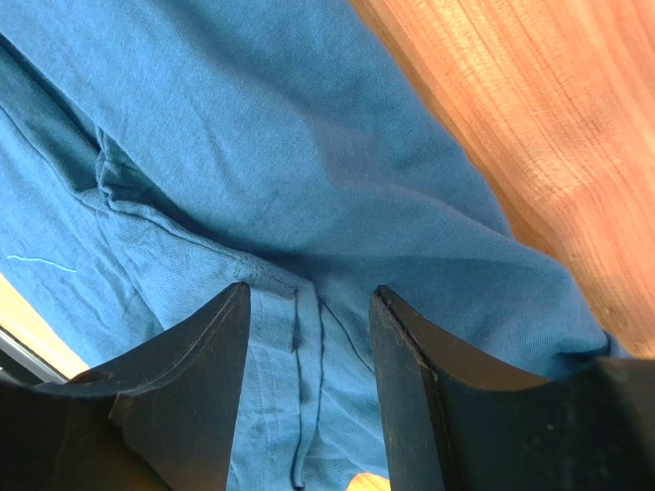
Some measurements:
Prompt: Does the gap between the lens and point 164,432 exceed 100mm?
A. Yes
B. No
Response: B.

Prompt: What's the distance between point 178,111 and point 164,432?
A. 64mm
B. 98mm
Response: B.

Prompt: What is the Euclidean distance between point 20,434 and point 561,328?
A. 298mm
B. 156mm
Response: B.

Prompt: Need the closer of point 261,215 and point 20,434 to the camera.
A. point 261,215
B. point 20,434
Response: B.

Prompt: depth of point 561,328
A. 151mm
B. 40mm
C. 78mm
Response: A.

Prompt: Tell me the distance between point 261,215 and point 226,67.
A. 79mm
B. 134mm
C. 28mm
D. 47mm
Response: D.

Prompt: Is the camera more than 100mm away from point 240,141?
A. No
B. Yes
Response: B.

